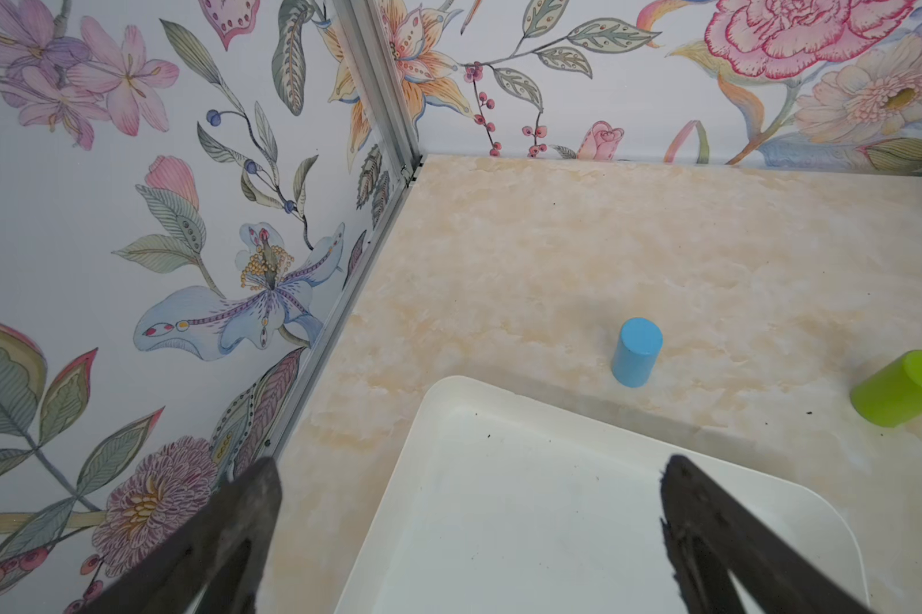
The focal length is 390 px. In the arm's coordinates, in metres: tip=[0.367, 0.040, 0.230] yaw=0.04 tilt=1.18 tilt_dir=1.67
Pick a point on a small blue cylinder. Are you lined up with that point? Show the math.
Small blue cylinder: pixel (637, 352)
Going straight down, the gripper lands at: (521, 564)
Gap right in the picture ≈ 0.096 m
Gap up in the picture ≈ 0.111 m
Picture right, in the arm's axes = (cos(yaw), sin(yaw)) = (cos(0.04), sin(0.04)) = (0.999, 0.040)
Picture up, in the arm's axes = (-sin(yaw), cos(yaw)) = (-0.040, 0.999)
Move = gap right × picture right + gap up × picture up = 0.096 × (0.999, 0.040) + 0.111 × (-0.040, 0.999) = (0.091, 0.115) m
Goal = tip + move = (0.367, 0.040) + (0.091, 0.115) = (0.458, 0.155) m
Length of the move = √(0.091² + 0.115²) = 0.147 m
Lined up (within 0.02 m)? 0.147 ≥ 0.02, so no
